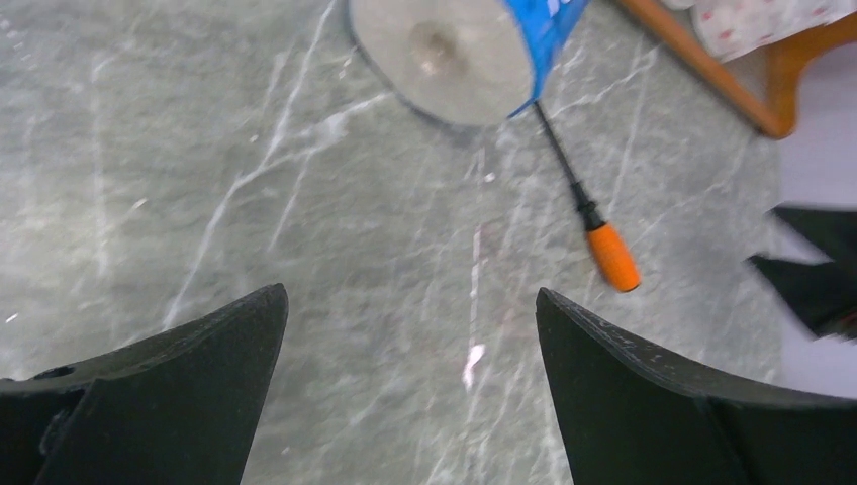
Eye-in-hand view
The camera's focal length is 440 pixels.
Q: Suppose this photo were printed on window glass so it reads correctly from indoors. Seen from indoors, is the white roll located at (445, 45) to the right or left of the screwdriver located at (614, 260)?
A: left
Q: Suppose the screwdriver located at (614, 260) were carried across to the other side of the gripper. Would the gripper then be to the right of it, as the camera sees it?
A: yes
Q: Should the photographer's focus distance for the white roll located at (445, 45) be set nearer or farther compared with that for the screwdriver located at (614, 260)?
A: nearer
Q: If the two objects were actually the same size, which would look bigger in the image, the screwdriver located at (614, 260) or the white roll located at (445, 45)?
A: the white roll
